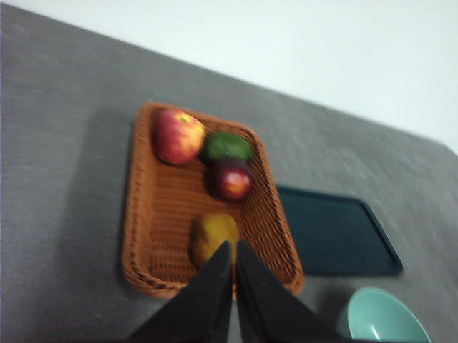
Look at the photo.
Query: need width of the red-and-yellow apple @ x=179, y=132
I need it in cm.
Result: About 6.6 centimeters, judging by the image.
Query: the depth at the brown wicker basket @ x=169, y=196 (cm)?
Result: About 42.8 centimeters.
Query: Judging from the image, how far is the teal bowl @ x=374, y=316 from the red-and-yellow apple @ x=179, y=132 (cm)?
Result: Close to 34.9 centimeters.
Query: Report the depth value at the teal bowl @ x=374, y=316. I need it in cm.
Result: About 42.2 centimeters.
